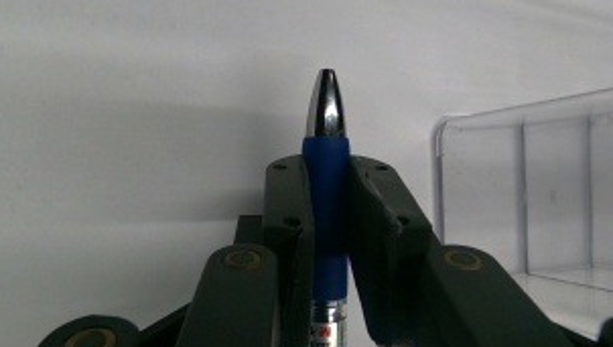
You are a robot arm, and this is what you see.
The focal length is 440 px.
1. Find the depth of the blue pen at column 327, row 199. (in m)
Its depth is about 0.10 m.
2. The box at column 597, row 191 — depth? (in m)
It's roughly 0.20 m from the lens.
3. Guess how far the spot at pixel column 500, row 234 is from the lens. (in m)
About 0.16 m from the camera.
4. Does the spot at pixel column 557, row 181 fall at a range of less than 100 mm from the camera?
No
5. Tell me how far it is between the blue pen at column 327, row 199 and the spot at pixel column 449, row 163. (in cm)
Roughly 7 cm.
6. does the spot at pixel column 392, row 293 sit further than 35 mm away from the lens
Yes
